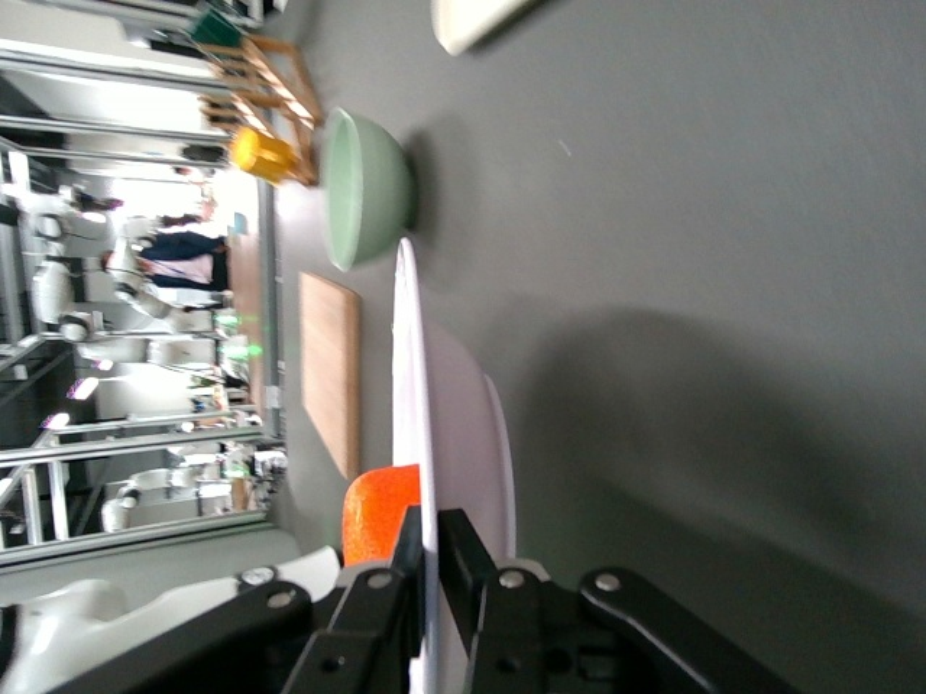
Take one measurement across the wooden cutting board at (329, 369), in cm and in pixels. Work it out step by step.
Actual span ≈ 24.6 cm
Endpoints: (329, 282), (329, 453)
Apparent span = 453 − 282 = 171 px
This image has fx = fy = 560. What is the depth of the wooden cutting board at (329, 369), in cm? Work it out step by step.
Distance from the camera = focal length × actual span / apparent span = 560 × 24.6 / 171 = 80.6 cm
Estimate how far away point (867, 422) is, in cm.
15.7
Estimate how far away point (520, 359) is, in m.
0.330
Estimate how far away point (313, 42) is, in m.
0.858
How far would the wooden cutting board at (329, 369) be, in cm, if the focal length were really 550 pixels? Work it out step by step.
Distance from the camera = focal length × actual span / apparent span = 550 × 24.6 / 171 = 79.1 cm
